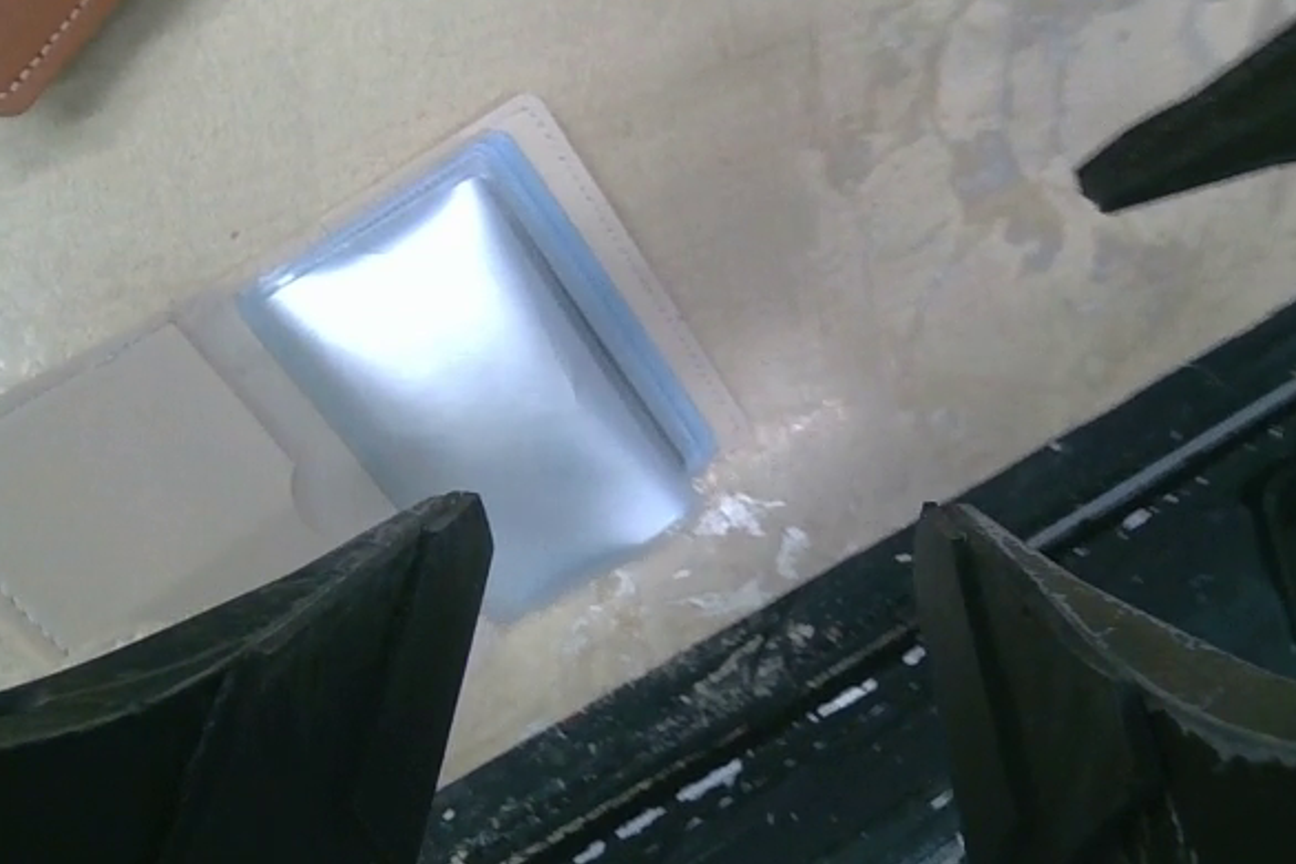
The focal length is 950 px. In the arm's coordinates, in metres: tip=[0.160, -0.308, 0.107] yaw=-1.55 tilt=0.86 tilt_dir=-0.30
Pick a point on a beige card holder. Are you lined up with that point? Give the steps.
Beige card holder: at (131, 489)
Going straight down, the gripper lands at: (588, 450)
Error right in the picture ≈ -0.098 m
Error up in the picture ≈ -0.007 m
Picture right, in the arm's axes = (cos(yaw), sin(yaw)) = (cos(-1.55), sin(-1.55)) = (0.021, -1.000)
Picture up, in the arm's axes = (-sin(yaw), cos(yaw)) = (1.000, 0.021)
Move = error right × picture right + error up × picture up = -0.098 × (0.021, -1.000) + (-0.007) × (1.000, 0.021) = (-0.009, 0.098) m
Goal = tip + move = (0.160, -0.308) + (-0.009, 0.098) = (0.151, -0.210) m
Length of the move = √((-0.009)² + 0.098²) = 0.098 m
Lined up (within 0.02 m)? 0.098 ≥ 0.02, so no
